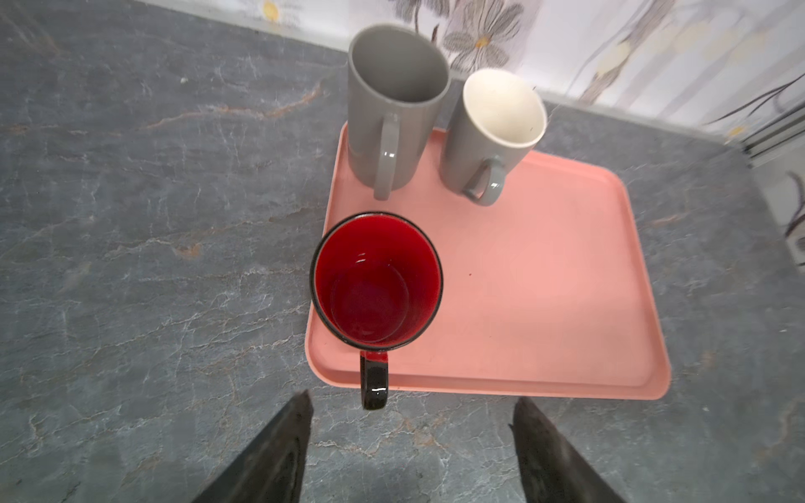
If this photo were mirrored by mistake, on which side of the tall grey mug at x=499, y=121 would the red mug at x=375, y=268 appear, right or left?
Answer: right
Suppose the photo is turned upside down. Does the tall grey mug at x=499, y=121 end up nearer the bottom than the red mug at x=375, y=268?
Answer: yes
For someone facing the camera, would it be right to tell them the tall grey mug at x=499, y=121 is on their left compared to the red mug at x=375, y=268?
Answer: yes
